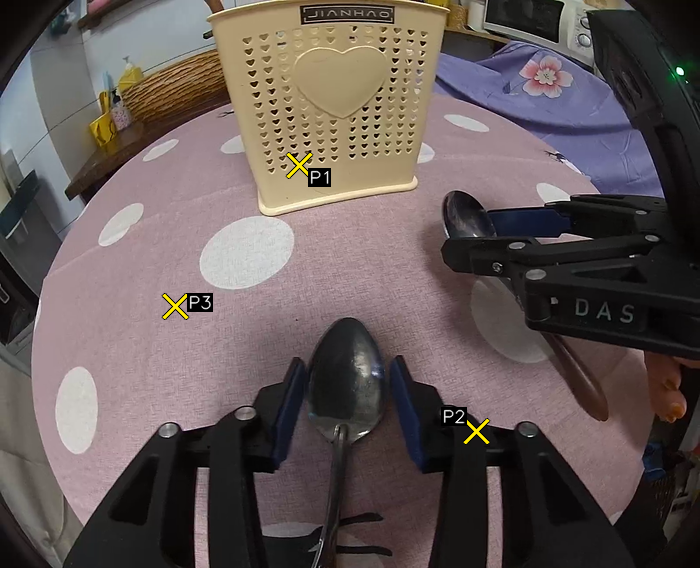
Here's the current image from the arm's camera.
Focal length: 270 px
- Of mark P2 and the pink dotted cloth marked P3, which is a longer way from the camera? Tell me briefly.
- The pink dotted cloth marked P3 is deeper.
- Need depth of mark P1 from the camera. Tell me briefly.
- It's roughly 6.7 inches from the lens.
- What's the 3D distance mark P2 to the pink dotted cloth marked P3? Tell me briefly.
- Around 7.0 inches, point to point.
